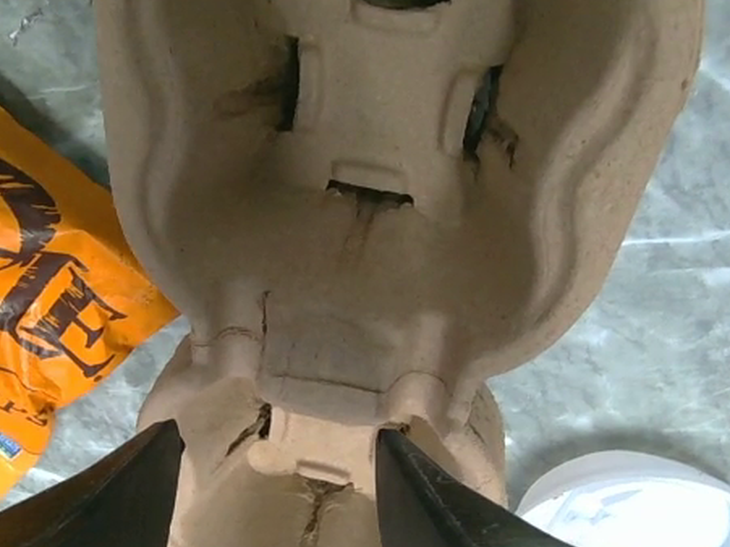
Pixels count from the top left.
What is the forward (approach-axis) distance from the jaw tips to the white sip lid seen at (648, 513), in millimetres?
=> 27 millimetres
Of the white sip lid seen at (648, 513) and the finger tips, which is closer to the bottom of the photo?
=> the white sip lid seen at (648, 513)
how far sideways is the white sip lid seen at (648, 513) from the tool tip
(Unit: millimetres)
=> right 134 millimetres
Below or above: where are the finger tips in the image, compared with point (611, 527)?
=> above
